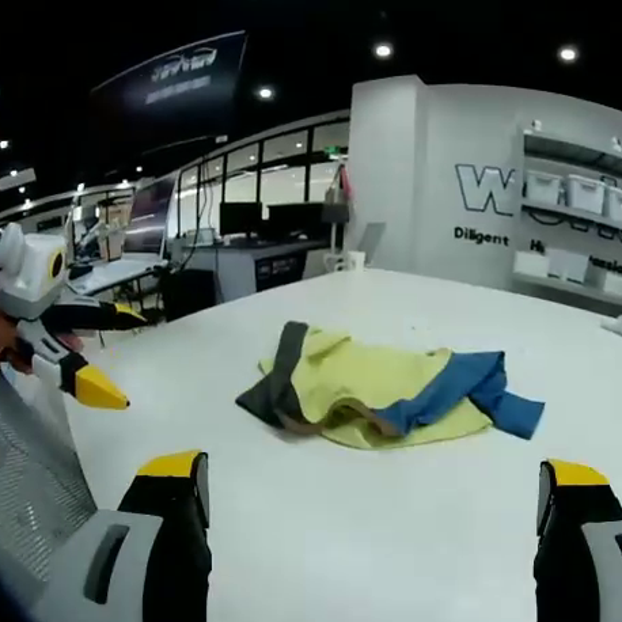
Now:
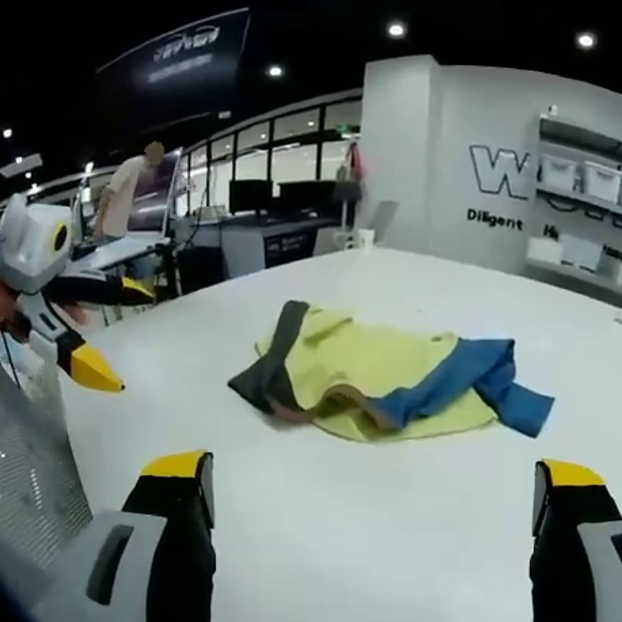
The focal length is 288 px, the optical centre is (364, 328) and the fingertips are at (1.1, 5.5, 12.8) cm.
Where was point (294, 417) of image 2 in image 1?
[302, 430]
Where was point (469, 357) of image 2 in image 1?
[462, 370]
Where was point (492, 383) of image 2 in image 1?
[485, 392]
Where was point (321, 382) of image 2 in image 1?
[326, 396]
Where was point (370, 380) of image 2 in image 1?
[372, 393]
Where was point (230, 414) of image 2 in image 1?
[238, 430]
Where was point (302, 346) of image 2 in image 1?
[305, 364]
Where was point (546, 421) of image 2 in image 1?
[538, 424]
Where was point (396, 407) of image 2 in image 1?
[398, 416]
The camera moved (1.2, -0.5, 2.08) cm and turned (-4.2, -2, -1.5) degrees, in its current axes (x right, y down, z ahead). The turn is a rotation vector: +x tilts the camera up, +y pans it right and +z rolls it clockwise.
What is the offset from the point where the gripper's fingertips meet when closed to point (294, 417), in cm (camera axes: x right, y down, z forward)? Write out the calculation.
Match in image 1: (302, 430)
Lens distortion: small
Without the rotation = (302, 430) rotated by (4.2, 2, 1.5) degrees = (311, 405)
Parallax in x = 311 - 294 = 17 px
Pixels from centre = 311 - 364 = -53 px
Depth = (focal length · move right - pixels from centre · move ahead) / parallax = (288 · 1.2 - (-53) · 2.08) / 17 = (345.6 - (-110.24)) / 17 = 455.84 / 17 = 26.8 cm
Right of the camera ≈ -7.0 cm
Down from the camera ≈ 8.8 cm
From the fingertips = (right, down, depth) - fingertips = (-7.0, 8.8, 26.8) - (1.1, 5.5, 12.8) = (-8.1, 3.3, 14.0) cm
Is that point where the fingertips would close? no
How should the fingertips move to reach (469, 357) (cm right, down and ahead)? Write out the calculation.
Match in image 1: (462, 370)
Lens distortion: small
Without the rotation = (462, 370) rotated by (4.2, 2, 1.5) degrees = (472, 352)
Parallax in y = 352 - 357 = -5 px, too small to triangulate
Estimated depth ≈ 36.3 cm
Right of the camera ≈ 13.8 cm
Down from the camera ≈ 3.9 cm
From the fingertips = (right, down, depth) - fingertips = (13.8, 3.9, 36.3) - (1.1, 5.5, 12.8) = (12.7, -1.6, 23.5) cm
Is that point where the fingertips would close? no
